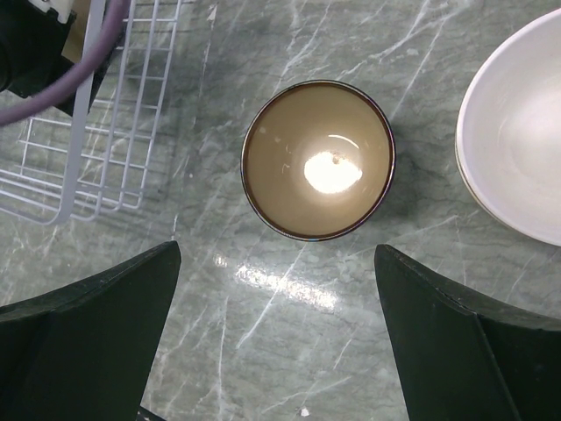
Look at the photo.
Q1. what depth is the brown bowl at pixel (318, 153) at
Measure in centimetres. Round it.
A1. Around 29 cm.

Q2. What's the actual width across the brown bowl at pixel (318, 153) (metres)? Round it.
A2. Around 0.11 m.

